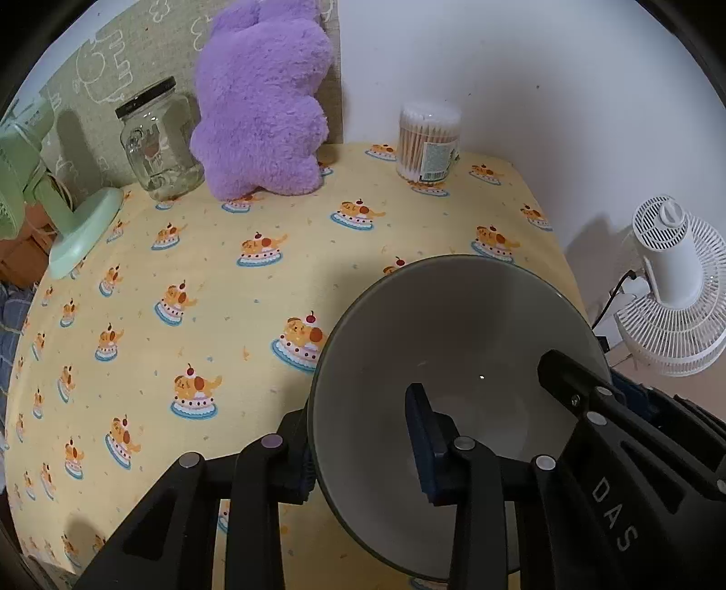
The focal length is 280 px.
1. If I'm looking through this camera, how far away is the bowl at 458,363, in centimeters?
Looks like 13.3 centimeters.
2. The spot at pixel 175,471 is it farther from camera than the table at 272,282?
no
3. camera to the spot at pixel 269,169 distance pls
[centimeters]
It's 19.6 centimeters away.
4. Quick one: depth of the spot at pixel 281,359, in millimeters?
The spot at pixel 281,359 sits about 160 millimeters away.
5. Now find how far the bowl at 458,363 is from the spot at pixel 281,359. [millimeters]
It comes to 101 millimeters.
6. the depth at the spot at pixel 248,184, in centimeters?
21.5 centimeters or so.
